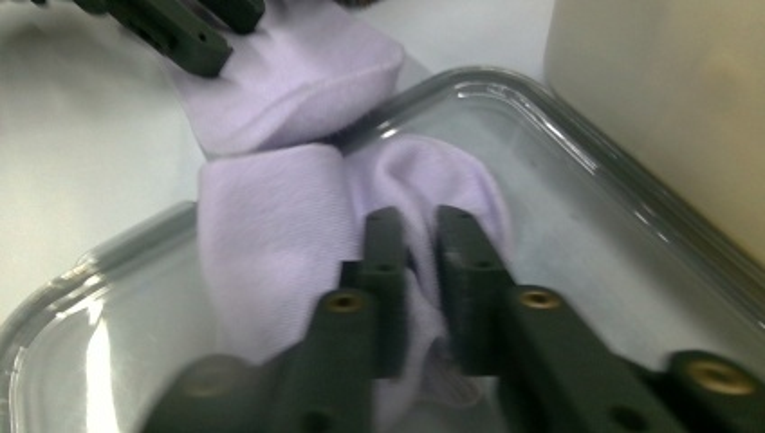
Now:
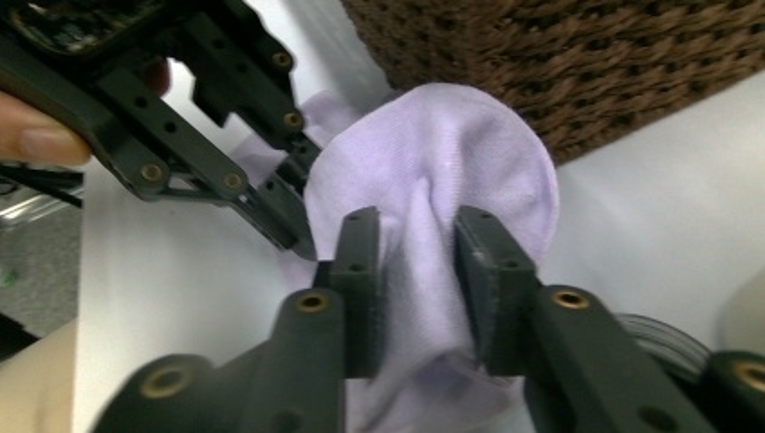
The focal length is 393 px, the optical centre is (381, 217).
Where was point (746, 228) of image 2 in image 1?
[573, 0]
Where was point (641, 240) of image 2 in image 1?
[490, 20]
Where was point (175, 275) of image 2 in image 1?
[63, 109]
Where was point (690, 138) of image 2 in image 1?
out of view
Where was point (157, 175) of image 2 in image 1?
moved
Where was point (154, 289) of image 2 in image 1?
[41, 124]
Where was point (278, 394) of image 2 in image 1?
on the gripper
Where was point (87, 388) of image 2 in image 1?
out of view
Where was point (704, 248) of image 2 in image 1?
[541, 18]
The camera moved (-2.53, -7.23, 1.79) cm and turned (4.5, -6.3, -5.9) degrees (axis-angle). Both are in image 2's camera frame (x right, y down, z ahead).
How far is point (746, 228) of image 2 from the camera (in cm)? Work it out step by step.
In image 1: (573, 0)
Lens distortion: small
Corrected for the turn = (573, 0) rotated by (-4.5, 6.3, 5.9) degrees = (642, 49)
Disparity in y = 49 − 228 = -179 px
Pixels from centre = 49 − 217 = -168 px
Depth = (focal length × move down − pixels from centre × move ahead) / disparity = (393 × (-7.23) − (-168) × 1.79) / (-179) = (-2841.39 − (-300.72)) / (-179) = -2540.67 / (-179) = 14.2 cm
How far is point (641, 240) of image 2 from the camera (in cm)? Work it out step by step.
In image 1: (490, 20)
Lens distortion: small
Corrected for the turn = (490, 20) rotated by (-4.5, 6.3, 5.9) degrees = (552, 65)
Disparity in y = 65 − 240 = -175 px
Pixels from centre = 65 − 217 = -152 px
Depth = (focal length × move down − pixels from centre × move ahead) / disparity = (393 × (-7.23) − (-152) × 1.79) / (-175) = (-2841.39 − (-272.08)) / (-175) = -2569.31 / (-175) = 14.7 cm
